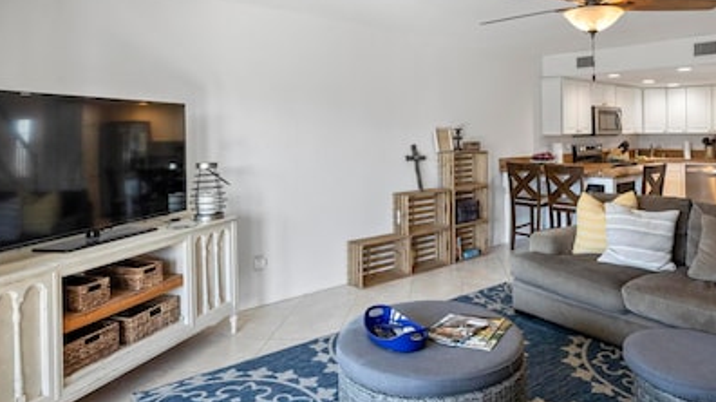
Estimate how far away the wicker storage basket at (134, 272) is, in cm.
285.4
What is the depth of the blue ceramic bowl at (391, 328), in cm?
222.7
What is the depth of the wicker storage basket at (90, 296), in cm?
250.2
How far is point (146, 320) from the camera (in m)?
2.814
